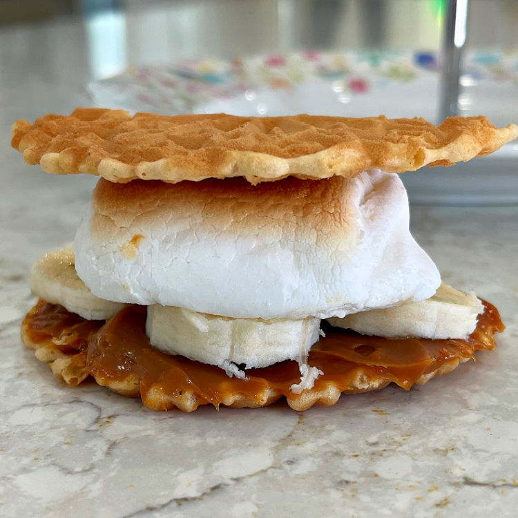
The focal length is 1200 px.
measured depth of the bottom waffle cookie seen at (211,382)	202 mm
est. distance the toasted marshmallow seen at (256,247) to the bottom waffle cookie seen at (211,382)	24 mm
the banana slice seen at (230,338) z-depth	204 mm
viewer distance to the toasted marshmallow	200 mm
